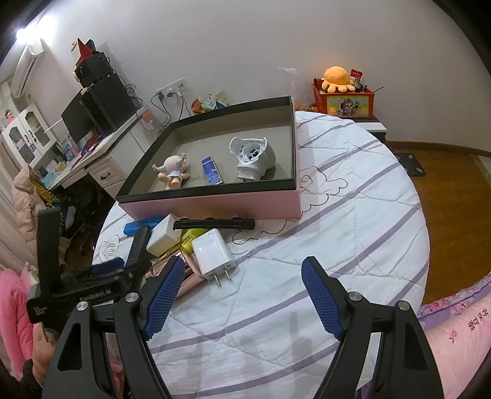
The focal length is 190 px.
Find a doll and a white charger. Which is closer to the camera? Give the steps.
Doll: pixel (173, 174), depth ~ 28.5 cm
White charger: pixel (213, 253), depth ~ 19.5 cm
Comparison: 19.5 < 28.5
Closer: white charger
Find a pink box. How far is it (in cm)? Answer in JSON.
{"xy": [215, 205], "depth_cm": 22.0}
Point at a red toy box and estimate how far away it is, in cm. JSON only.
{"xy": [346, 98], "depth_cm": 74.0}
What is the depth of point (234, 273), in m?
0.190
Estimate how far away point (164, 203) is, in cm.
23.8
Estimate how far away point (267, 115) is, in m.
0.337
